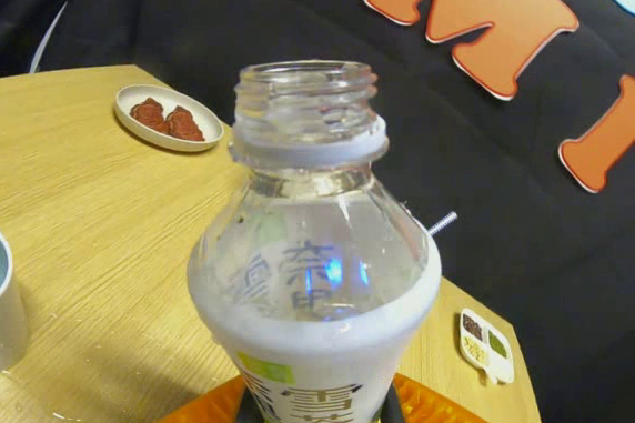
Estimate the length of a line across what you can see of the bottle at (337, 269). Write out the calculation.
True size ≈ 5.6 cm
Opposite edges: (204, 233), (435, 296)
Apparent size = √((435 - 204)² + (296 - 233)²) = 239 px
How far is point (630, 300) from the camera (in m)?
0.69
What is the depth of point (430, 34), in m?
0.56
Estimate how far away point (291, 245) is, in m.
0.07
